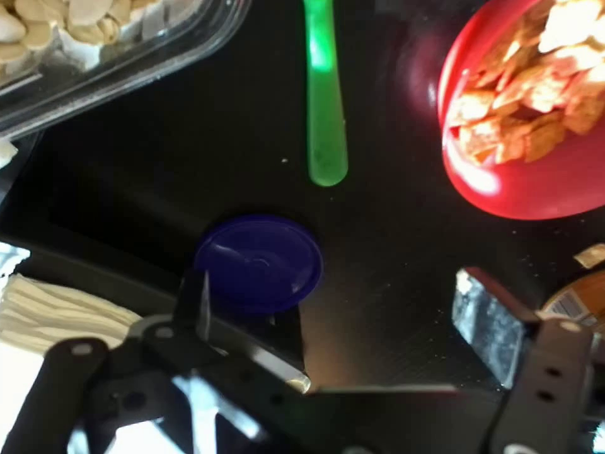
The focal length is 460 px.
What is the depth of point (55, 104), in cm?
18.9
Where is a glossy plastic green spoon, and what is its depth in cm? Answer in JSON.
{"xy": [326, 120], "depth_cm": 24.9}
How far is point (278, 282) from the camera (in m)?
0.330
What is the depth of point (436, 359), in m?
0.397
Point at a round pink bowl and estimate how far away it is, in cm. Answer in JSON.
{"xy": [544, 188], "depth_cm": 25.7}
